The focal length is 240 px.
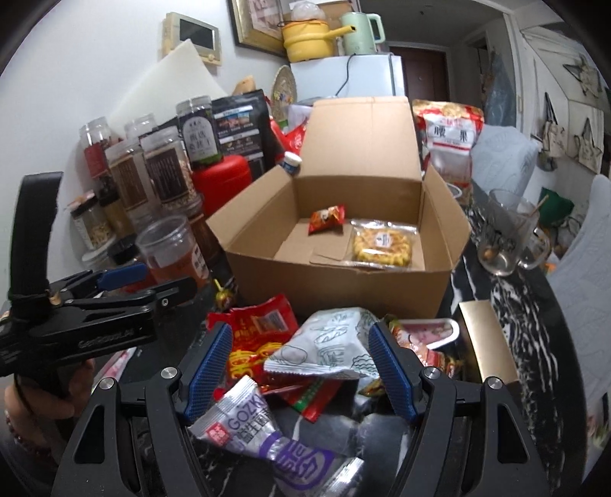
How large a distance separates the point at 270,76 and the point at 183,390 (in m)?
1.163

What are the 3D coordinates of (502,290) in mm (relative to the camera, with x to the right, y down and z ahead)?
(288, 41, 242)

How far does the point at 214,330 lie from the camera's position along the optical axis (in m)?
0.103

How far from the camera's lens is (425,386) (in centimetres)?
6.8

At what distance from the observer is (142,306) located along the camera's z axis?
108 mm

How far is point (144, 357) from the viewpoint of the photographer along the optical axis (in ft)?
0.798

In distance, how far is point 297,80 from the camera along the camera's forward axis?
34.18 inches

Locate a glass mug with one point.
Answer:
[504,236]

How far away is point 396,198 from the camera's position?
0.380 m

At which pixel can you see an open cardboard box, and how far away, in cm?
(335, 285), 21.8 cm

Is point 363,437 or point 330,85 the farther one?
point 330,85

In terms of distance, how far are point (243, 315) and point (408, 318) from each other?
0.166 meters

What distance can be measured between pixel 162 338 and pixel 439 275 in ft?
1.098

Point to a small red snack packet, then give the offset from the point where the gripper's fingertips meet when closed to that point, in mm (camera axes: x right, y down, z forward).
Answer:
(326,218), offset (43, -109, 263)

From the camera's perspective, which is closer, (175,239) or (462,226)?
(462,226)

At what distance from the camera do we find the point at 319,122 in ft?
1.471

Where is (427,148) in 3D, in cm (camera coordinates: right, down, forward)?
(28.1, -25.1, 42.5)

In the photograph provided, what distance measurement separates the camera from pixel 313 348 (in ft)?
0.554

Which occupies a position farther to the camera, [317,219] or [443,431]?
[317,219]

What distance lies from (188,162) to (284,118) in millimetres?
475

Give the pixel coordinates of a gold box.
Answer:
[485,340]
